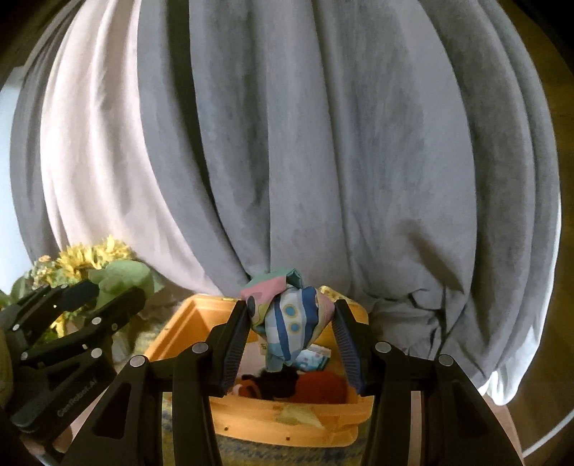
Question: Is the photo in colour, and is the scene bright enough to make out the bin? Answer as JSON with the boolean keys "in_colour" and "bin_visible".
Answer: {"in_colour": true, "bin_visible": true}

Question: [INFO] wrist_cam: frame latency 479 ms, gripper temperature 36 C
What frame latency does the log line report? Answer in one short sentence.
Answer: The log line reports a frame latency of 479 ms.

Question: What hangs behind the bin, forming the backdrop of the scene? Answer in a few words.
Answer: Grey and pale curtains

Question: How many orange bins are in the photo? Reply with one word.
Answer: One

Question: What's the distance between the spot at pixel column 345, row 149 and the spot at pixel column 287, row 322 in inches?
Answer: 11.4

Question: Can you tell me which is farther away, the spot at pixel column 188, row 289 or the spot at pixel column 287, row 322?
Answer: spot at pixel column 188, row 289

